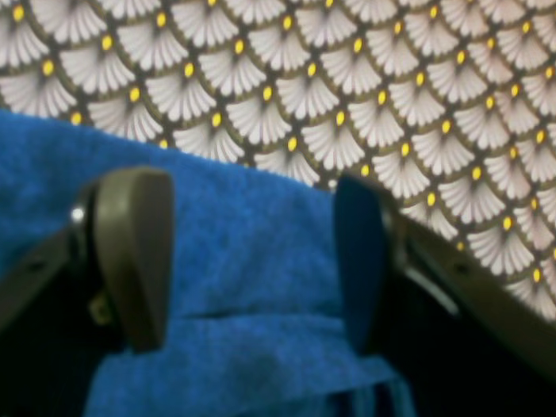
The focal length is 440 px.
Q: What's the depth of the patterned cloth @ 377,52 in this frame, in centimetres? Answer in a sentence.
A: Measured from the camera, the patterned cloth @ 377,52 is 22.7 cm away.
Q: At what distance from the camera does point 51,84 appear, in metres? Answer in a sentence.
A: The camera sees point 51,84 at a depth of 0.185 m.
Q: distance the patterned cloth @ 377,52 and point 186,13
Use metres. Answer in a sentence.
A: The Euclidean distance from the patterned cloth @ 377,52 to point 186,13 measures 0.096 m.
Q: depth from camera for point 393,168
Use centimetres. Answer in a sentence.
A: The camera sees point 393,168 at a depth of 22.0 cm.
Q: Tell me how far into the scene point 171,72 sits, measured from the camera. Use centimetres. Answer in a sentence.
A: Point 171,72 sits 20.1 cm from the camera.
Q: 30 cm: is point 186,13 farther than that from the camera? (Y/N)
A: N
